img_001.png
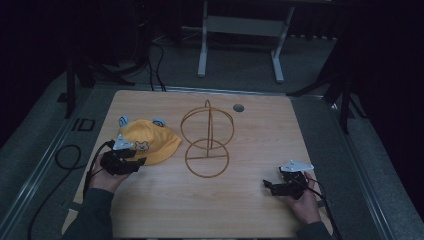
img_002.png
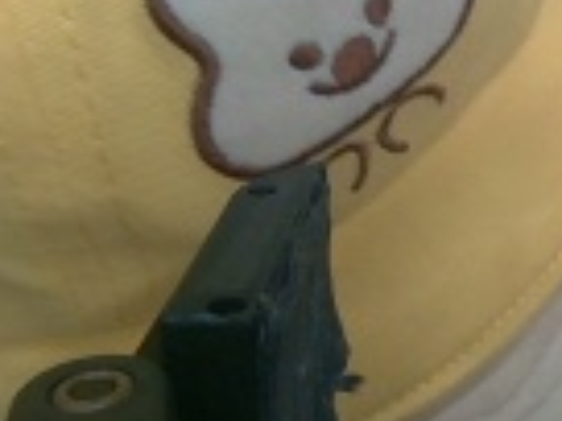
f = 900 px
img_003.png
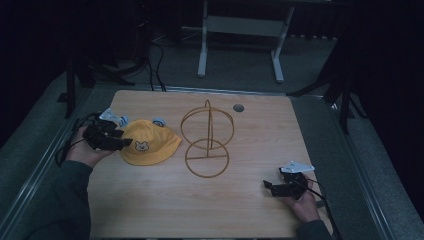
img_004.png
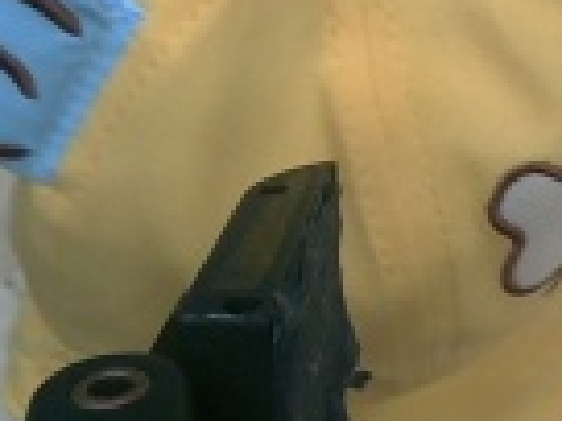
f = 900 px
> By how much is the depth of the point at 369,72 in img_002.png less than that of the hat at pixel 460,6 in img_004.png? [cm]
3.2 centimetres
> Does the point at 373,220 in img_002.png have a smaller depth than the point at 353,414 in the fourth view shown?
yes
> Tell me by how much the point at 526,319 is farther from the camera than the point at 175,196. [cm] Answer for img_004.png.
3.7 centimetres
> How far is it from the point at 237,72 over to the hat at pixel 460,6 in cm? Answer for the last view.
4.1 centimetres
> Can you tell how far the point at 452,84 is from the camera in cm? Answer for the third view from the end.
13.8 centimetres
